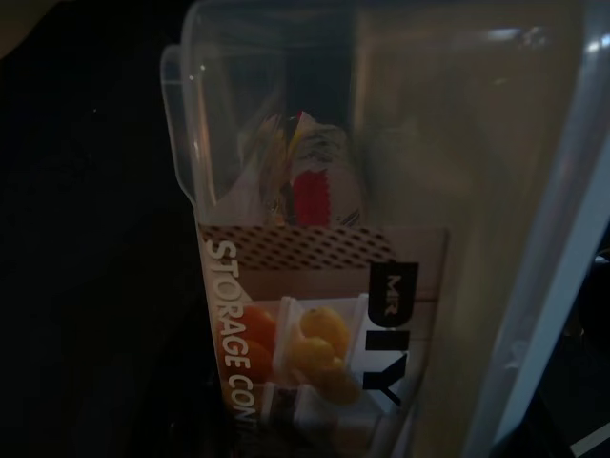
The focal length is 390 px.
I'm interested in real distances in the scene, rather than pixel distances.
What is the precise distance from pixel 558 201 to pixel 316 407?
0.096m

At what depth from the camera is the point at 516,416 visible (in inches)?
2.48

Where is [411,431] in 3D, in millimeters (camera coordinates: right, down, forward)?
(17, 33, 63)

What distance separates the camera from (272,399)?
6.2cm

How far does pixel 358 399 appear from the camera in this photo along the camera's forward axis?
61 millimetres

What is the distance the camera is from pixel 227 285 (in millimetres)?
58

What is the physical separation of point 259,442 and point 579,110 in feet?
0.405

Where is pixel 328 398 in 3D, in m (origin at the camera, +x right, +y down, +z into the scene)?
(0.003, 0.027, 0.061)

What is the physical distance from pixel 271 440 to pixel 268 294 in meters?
0.026

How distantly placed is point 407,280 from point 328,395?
22 mm

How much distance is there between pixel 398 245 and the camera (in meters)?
0.056

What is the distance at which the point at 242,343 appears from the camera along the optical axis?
60 mm

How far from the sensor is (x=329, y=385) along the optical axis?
2.38 inches

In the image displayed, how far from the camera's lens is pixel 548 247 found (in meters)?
0.118
